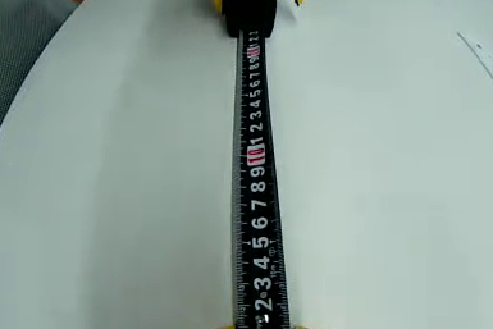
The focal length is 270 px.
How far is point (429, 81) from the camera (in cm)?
20.0
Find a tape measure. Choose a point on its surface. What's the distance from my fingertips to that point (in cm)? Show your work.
Where the fingertips would meet: at (276, 326), depth ≈ 12.5 cm
Tape measure: at (261, 307), depth ≈ 11.9 cm
Ahead = object depth - fingertip depth = 11.9 - 12.5 = -0.6 cm
Right of the fingertips ≈ -0.7 cm
Down from the fingertips ≈ -1.3 cm
Distance = √(ahead² + right² + down²) = √((-0.6)² + (-0.7)² + (-1.3)²) = 1.6 cm
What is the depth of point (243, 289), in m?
0.123
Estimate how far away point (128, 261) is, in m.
0.138
